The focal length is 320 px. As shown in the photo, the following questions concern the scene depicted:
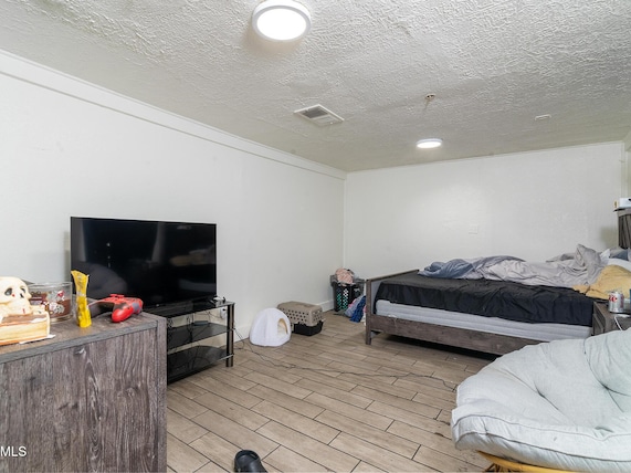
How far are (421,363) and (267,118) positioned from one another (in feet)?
8.88

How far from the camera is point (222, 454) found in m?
1.73

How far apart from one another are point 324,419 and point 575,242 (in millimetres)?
3762

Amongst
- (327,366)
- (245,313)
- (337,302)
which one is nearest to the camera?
(327,366)

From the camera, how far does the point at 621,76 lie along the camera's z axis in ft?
7.40

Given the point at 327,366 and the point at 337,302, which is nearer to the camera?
the point at 327,366

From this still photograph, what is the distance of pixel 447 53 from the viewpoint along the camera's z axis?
1.94 metres

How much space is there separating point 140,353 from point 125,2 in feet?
5.32

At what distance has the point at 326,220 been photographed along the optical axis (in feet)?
16.8

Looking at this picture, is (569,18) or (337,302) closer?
(569,18)

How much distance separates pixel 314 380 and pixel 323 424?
614mm

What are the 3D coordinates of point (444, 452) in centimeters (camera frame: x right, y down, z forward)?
(71, 120, 180)

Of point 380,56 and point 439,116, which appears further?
point 439,116

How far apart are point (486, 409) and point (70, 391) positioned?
1.28m

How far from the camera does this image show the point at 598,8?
1.59 meters

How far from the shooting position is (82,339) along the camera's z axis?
815 mm

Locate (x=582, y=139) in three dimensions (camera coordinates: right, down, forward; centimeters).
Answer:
(297, -108, 370)

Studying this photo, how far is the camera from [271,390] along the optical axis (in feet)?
8.05

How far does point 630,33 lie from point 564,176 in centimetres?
262

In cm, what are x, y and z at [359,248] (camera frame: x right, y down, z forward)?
(74, 20, 547)

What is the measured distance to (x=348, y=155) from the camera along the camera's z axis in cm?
435

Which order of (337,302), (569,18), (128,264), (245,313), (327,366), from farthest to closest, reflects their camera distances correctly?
(337,302) > (245,313) > (327,366) > (128,264) > (569,18)

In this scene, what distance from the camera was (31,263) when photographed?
2.04 meters
